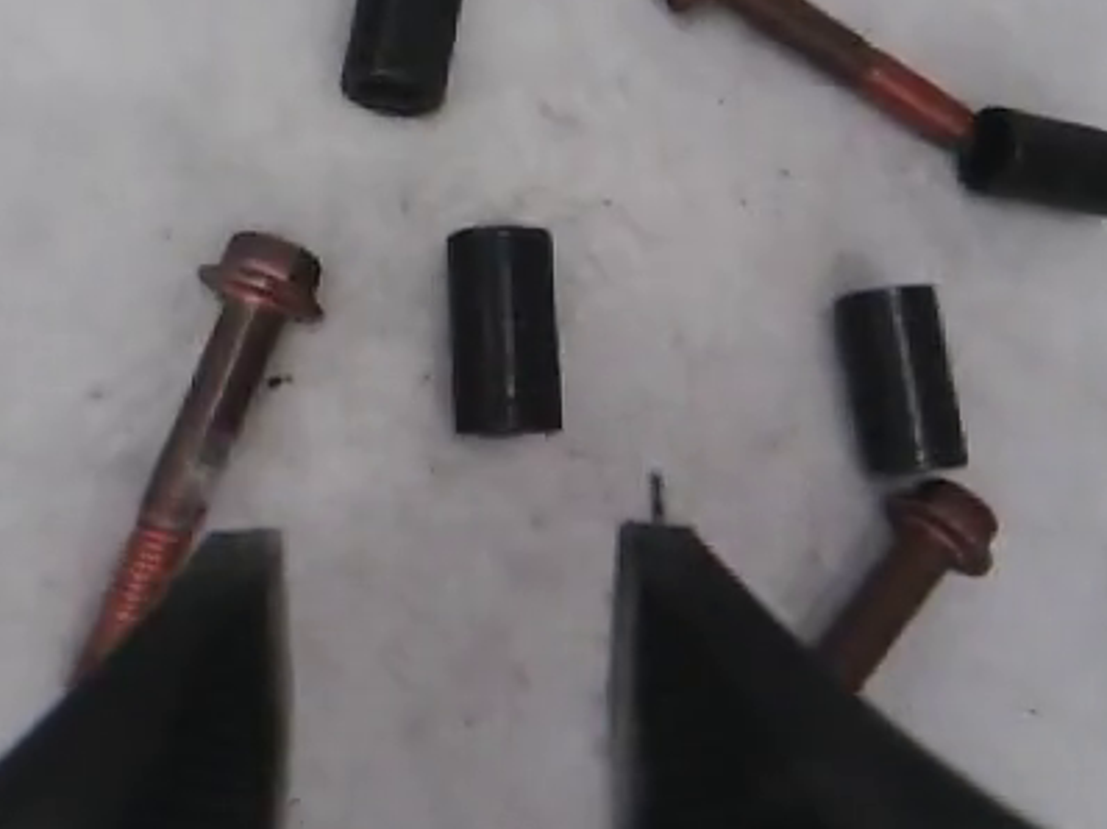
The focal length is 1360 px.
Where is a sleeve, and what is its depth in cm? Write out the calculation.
Position in the image: (504, 329)
Opposite edges: (500, 225), (507, 434)
Size in the image = √((507 - 500)² + (434 - 225)²) = 209 px
Real size ≈ 3.4 cm
Depth = focal length × real size / size in the image = 1360 × 3.4 / 209 = 22.1 cm
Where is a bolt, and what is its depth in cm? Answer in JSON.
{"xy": [207, 435], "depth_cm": 20.4}
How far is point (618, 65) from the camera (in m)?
0.254
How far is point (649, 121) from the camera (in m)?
0.254
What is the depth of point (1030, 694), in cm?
26.1
